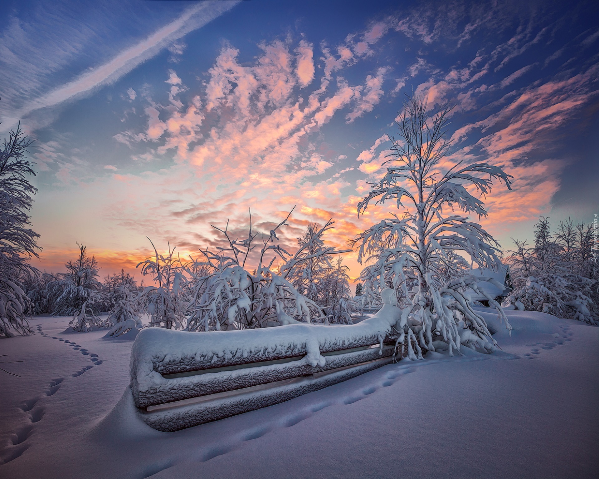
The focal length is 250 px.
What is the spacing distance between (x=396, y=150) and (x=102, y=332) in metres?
14.6

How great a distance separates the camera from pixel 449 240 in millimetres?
4961

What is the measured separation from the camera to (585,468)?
61.4 inches

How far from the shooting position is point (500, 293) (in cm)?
1309

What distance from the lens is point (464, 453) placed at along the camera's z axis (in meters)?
1.72

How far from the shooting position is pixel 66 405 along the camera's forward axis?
113 inches

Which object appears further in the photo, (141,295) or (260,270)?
(141,295)

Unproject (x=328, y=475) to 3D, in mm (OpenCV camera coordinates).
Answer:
(186, 1518, 1587)

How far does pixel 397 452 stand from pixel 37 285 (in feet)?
109

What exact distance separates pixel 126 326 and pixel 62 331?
15.4ft

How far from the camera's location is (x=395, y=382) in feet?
10.6

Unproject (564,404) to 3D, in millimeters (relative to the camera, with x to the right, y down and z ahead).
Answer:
(2650, 1649, 2467)

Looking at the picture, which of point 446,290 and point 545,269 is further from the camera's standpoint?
point 545,269

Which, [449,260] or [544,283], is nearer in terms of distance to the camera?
[449,260]

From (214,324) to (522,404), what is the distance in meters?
4.45

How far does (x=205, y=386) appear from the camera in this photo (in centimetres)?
243

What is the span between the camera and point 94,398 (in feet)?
10.2

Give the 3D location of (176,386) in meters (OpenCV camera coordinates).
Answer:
(-1.14, 1.36, 2.28)

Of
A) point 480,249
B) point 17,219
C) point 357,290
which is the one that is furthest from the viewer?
point 357,290

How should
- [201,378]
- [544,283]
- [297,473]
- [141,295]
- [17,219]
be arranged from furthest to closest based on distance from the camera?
[544,283], [17,219], [141,295], [201,378], [297,473]

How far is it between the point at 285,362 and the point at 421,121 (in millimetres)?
6371

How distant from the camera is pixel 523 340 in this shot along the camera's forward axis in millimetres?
6836

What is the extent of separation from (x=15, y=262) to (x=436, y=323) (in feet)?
45.4
